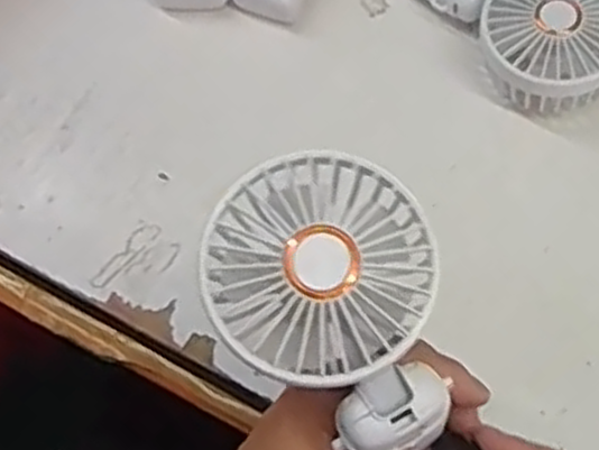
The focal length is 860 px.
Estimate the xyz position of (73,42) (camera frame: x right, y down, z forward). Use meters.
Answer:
(-0.137, -0.112, 0.570)

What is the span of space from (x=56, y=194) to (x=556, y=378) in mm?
308

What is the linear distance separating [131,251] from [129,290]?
0.023 m

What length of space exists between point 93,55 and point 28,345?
70.3 centimetres

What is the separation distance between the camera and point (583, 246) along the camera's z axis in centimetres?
48.5

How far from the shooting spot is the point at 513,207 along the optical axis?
0.500m

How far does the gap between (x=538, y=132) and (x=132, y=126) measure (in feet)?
0.810

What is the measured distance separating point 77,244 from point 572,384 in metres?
0.292

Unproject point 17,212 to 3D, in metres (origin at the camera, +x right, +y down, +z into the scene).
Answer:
(-0.160, -0.006, 0.529)

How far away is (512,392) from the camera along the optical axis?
1.487ft

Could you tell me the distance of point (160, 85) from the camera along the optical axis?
1.823 ft

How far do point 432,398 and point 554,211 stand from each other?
0.221 meters

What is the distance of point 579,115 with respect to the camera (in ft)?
1.669

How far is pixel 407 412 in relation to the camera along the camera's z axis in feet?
1.018

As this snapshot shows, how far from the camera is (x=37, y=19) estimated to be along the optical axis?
1.897 feet

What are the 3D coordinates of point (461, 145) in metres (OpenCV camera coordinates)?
(0.099, -0.049, 0.517)

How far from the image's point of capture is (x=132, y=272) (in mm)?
505

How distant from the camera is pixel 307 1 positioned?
56.4 cm
